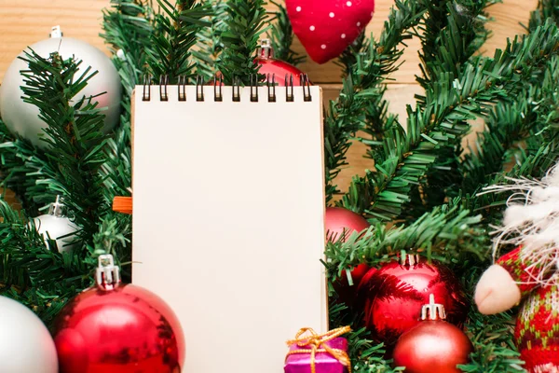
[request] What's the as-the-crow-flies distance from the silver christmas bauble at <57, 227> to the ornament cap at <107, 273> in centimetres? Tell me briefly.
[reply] Roughly 8.6 centimeters in a straight line.
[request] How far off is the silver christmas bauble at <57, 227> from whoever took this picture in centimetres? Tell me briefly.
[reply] That's 47.5 centimeters.
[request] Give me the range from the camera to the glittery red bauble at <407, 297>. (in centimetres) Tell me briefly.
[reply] 43.8 centimeters or so.
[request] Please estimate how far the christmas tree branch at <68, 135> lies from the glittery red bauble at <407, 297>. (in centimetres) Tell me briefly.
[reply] It comes to 17.5 centimeters.
